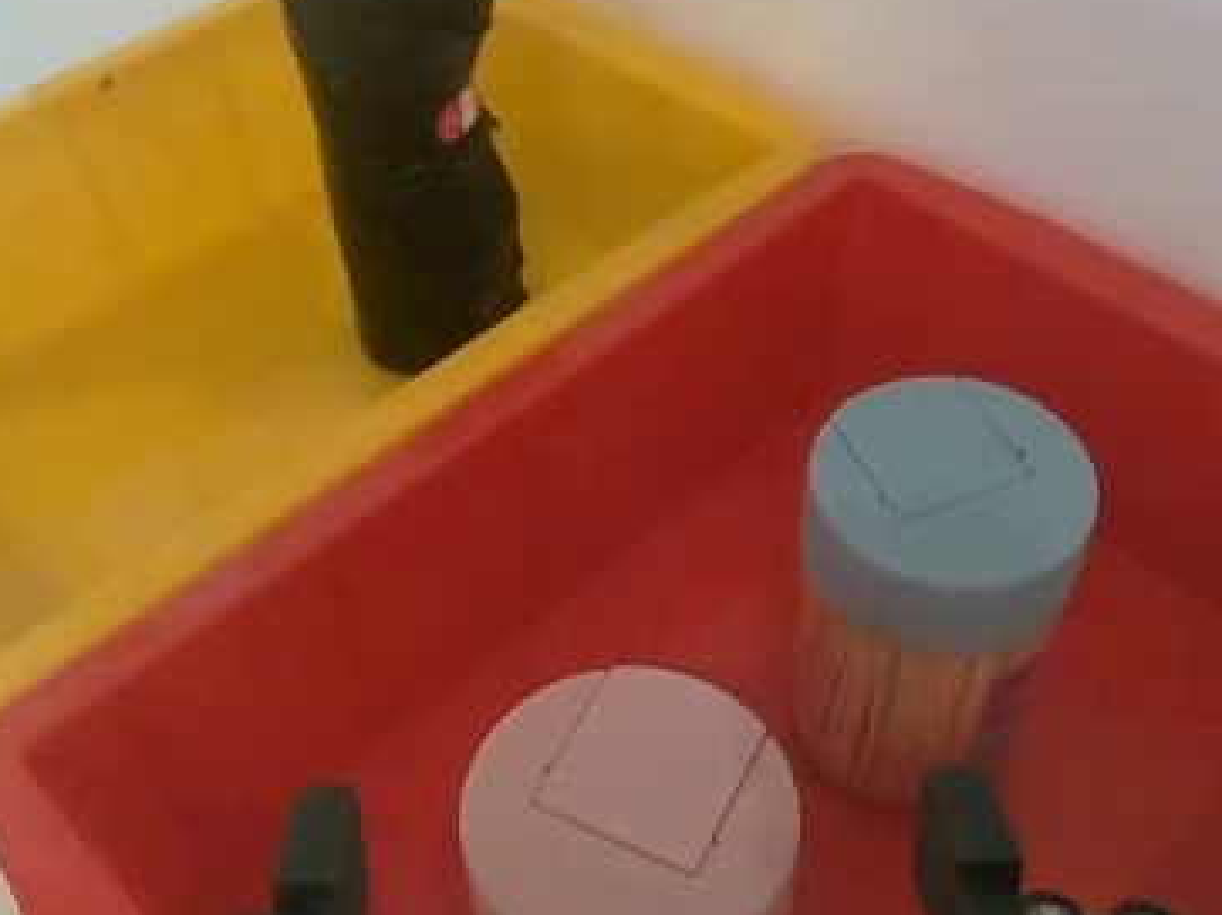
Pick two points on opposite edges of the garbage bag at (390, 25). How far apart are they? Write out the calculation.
Real span ≈ 4.5 cm
Opposite edges: (296, 47), (490, 4)
Span in the image = √((490 − 296)² + (47 − 4)²) = 199 px
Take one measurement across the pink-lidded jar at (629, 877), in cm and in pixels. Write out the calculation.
Real span ≈ 4.4 cm
Opposite edges: (470, 877), (791, 877)
Span in the image = 791 − 470 = 321 px
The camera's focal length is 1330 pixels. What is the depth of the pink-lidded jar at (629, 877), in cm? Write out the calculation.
Distance = focal length × real span / span in the image = 1330 × 4.4 / 321 = 18.2 cm
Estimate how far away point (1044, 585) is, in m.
0.22
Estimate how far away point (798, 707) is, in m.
0.28
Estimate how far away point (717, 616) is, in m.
0.31
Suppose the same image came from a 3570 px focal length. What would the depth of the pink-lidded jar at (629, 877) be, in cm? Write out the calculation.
Distance = focal length × real span / span in the image = 3570 × 4.4 / 321 = 48.9 cm
